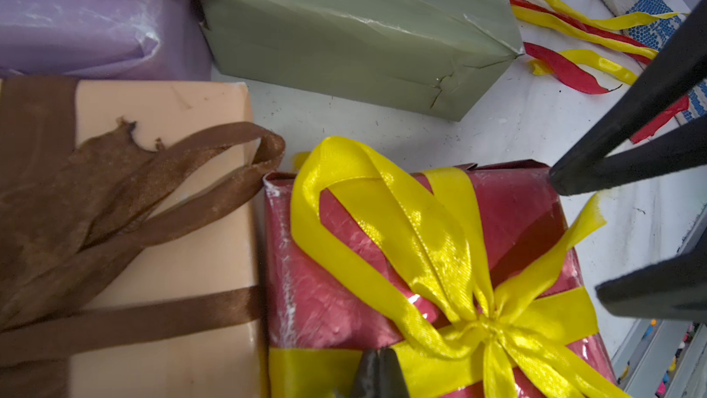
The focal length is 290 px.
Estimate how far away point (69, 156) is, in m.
0.09
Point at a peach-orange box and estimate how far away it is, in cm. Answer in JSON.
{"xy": [191, 269], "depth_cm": 9.7}
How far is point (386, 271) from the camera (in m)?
0.10
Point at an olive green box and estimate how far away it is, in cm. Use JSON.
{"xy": [357, 24], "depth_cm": 14.7}
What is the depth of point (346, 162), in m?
0.10
